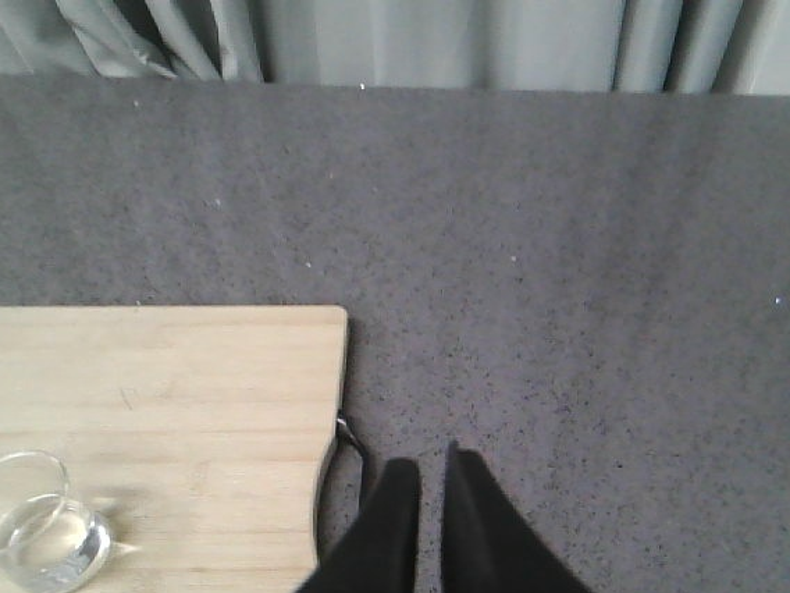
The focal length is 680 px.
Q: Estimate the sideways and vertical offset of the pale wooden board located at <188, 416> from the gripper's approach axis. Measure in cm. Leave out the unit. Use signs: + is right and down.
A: [-14.2, 12.0]
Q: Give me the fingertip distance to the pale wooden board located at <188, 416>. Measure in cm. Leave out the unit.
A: 31.4
